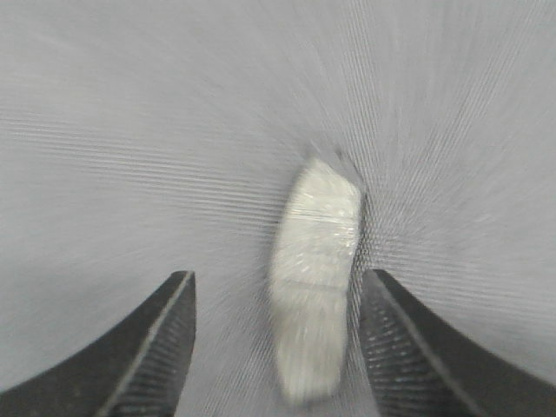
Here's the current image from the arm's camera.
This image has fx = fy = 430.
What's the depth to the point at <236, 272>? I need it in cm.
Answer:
21.7
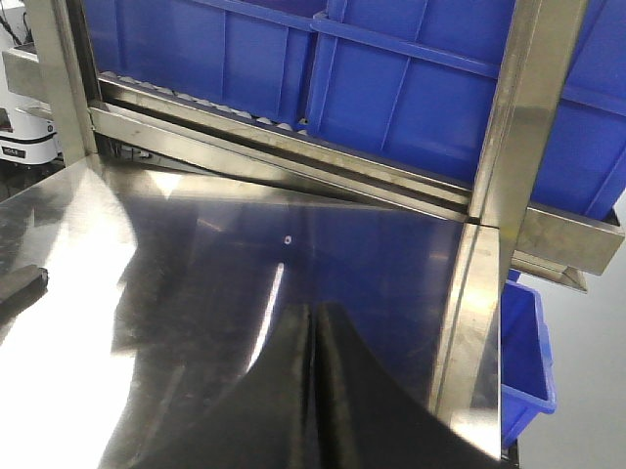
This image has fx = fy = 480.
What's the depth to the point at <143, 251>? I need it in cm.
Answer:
53.9
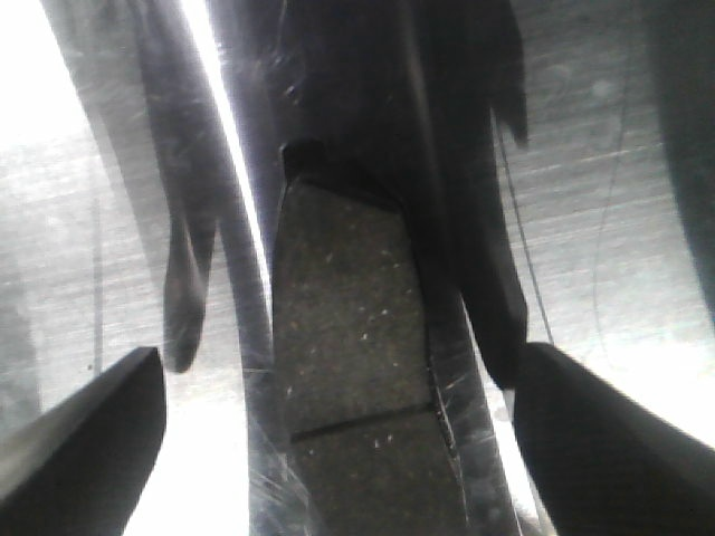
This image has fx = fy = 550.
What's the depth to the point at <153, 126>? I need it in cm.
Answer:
12.4
